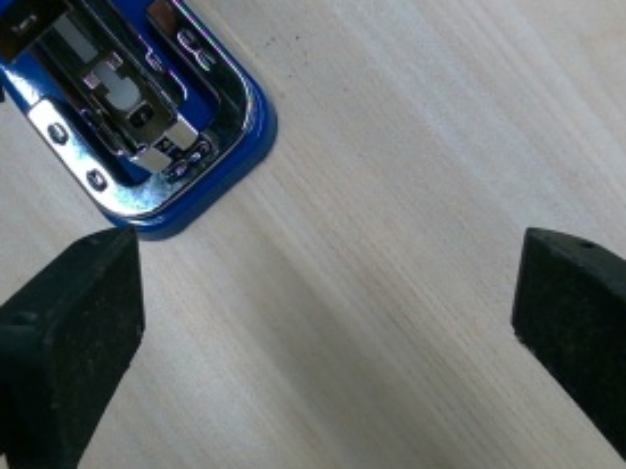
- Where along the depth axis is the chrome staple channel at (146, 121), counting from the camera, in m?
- About 0.13 m
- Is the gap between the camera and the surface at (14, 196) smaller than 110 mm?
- No
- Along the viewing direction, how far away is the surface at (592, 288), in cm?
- About 8 cm
